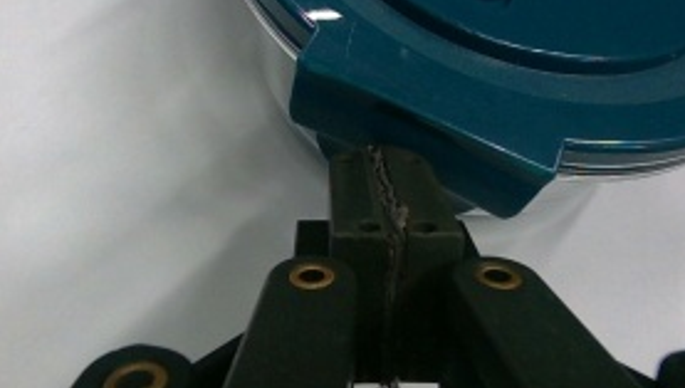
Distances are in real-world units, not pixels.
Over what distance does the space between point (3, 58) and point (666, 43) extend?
0.179 meters

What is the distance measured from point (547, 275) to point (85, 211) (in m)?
0.135

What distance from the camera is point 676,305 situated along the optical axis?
16.6 cm

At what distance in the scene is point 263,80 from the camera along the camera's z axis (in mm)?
176

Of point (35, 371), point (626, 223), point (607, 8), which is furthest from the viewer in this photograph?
point (626, 223)

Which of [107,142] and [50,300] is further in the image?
[107,142]

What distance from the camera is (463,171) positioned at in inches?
3.78

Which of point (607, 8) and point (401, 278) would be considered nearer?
point (401, 278)

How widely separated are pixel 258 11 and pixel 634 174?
7.7 cm

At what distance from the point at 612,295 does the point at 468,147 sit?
0.101 m

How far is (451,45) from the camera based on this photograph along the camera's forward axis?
0.098 m

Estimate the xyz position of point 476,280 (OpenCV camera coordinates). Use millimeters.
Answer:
(17, 11, 72)

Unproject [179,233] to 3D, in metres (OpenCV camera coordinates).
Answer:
(-0.045, 0.011, 0.148)

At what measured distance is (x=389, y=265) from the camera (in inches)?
3.00

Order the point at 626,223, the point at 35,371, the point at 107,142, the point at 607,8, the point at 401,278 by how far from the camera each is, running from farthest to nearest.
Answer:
the point at 626,223 → the point at 107,142 → the point at 35,371 → the point at 607,8 → the point at 401,278

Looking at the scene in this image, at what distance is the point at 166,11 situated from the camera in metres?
0.182

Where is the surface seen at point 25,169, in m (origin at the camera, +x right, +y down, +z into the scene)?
(-0.089, -0.007, 0.148)

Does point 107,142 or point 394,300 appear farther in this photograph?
point 107,142

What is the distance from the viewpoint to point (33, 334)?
130 mm

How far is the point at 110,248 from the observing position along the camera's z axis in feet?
0.468

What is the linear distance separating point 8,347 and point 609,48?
14.8cm

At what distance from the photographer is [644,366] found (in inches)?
6.10

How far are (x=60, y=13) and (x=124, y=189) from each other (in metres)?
0.071
